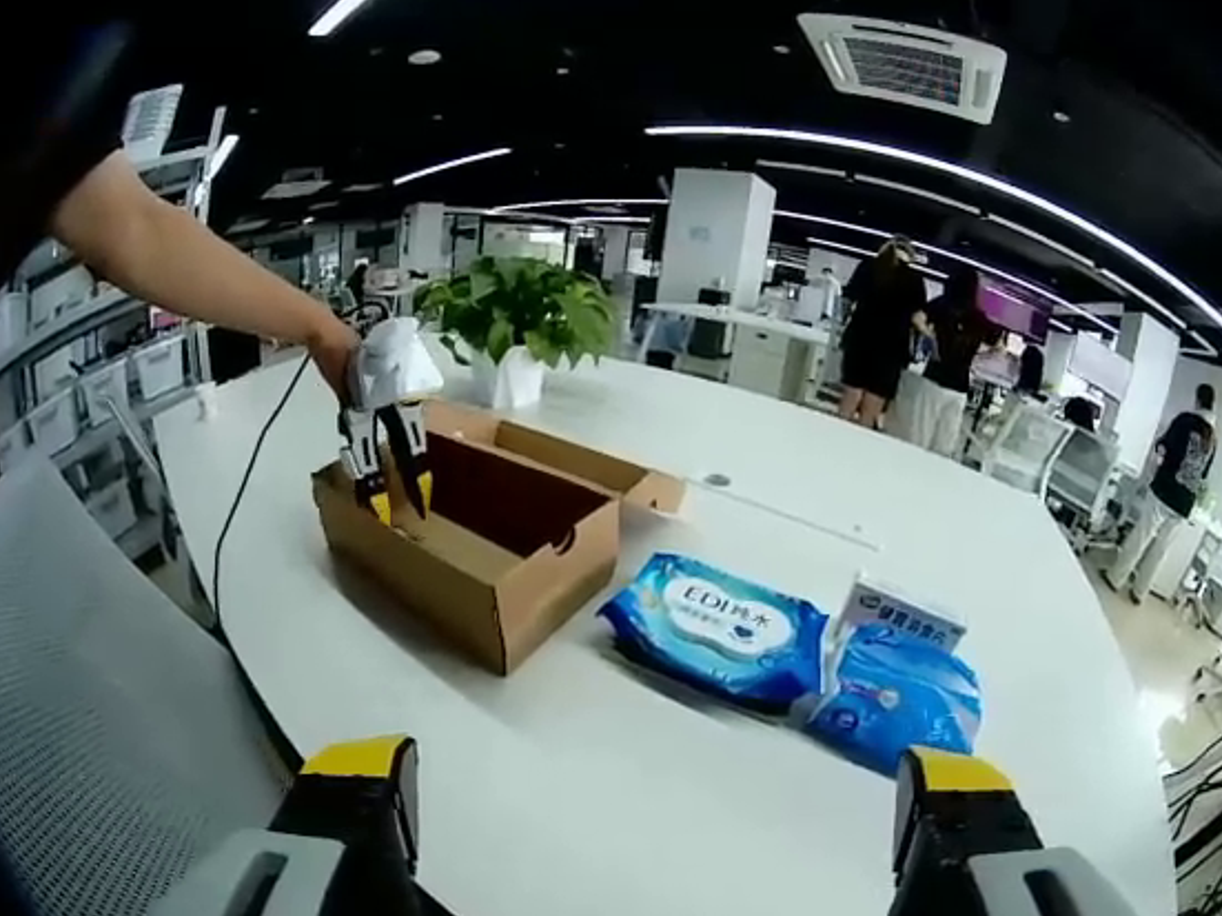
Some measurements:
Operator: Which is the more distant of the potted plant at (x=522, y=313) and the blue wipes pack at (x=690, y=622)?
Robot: Probably the potted plant.
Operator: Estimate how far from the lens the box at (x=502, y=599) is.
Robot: It's roughly 0.30 metres from the lens.
